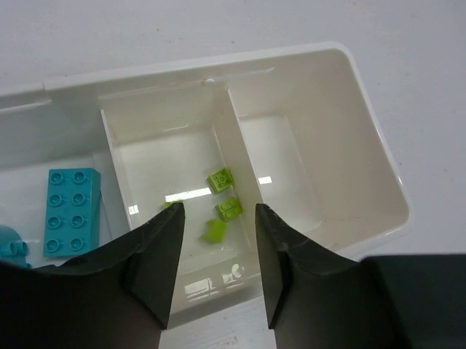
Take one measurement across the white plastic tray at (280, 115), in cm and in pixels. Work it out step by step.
Actual span ≈ 14.5 cm
Opposite edges: (183, 61), (216, 309)
Span in the image = sqrt((216 - 183)^2 + (309 - 61)^2) = 250 px
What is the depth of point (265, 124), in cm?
27.8
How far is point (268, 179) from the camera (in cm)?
26.7
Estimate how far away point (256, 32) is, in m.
0.304
